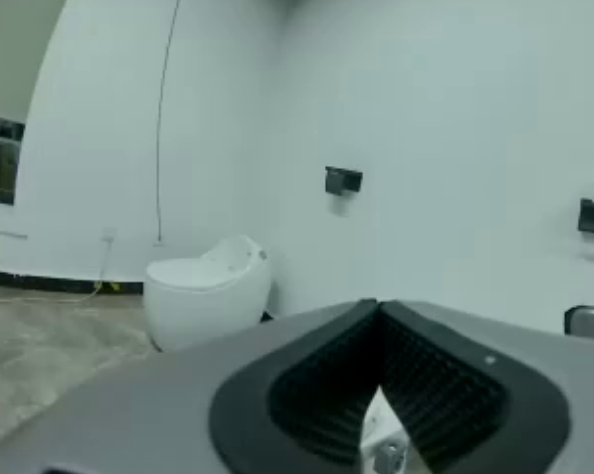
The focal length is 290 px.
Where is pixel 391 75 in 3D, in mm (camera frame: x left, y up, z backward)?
(-445, 800, -1262)

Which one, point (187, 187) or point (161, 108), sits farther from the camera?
point (187, 187)

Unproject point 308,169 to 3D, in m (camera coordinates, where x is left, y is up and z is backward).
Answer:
(-0.062, 0.402, -1.759)

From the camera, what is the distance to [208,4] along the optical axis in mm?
1750

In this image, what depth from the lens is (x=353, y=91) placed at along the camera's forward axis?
146.8 cm

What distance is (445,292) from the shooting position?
1.068 meters

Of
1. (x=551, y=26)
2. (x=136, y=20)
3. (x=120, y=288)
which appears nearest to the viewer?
(x=551, y=26)

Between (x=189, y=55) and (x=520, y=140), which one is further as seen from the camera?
(x=189, y=55)

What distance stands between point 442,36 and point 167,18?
179.4cm

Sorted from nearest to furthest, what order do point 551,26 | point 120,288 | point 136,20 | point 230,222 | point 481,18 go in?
point 551,26
point 481,18
point 136,20
point 120,288
point 230,222

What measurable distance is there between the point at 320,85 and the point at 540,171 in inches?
55.29

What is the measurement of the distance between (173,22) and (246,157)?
1.114 m

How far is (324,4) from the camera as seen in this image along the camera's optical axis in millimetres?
1733

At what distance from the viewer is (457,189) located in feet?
3.326

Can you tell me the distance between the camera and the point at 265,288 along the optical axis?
1717mm

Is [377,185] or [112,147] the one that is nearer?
[377,185]

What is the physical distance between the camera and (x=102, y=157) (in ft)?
5.787

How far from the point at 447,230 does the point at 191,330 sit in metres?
1.288

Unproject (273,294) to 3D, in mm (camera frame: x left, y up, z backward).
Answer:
(157, -378, -2023)

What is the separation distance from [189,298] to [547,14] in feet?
6.558

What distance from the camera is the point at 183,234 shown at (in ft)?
7.208

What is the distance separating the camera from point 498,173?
87.6 cm

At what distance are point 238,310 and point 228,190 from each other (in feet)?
3.305
